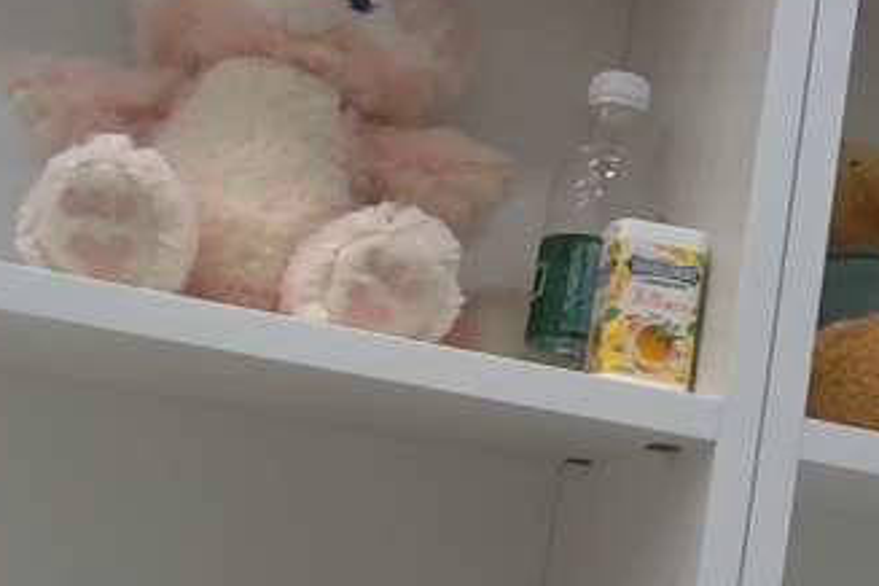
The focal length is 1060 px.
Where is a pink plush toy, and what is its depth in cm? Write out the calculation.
Pixel: (262, 168)
Opposite edges: (37, 63), (497, 151)
Apparent size = √((497 - 37)² + (151 - 63)²) = 468 px
Actual size ≈ 23.0 cm
Depth = focal length × actual size / apparent size = 1060 × 23.0 / 468 = 52.1 cm
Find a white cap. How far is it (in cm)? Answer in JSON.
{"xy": [616, 87], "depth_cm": 54.9}
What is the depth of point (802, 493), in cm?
57.6
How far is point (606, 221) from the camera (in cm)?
53.5
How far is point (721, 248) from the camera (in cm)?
47.1
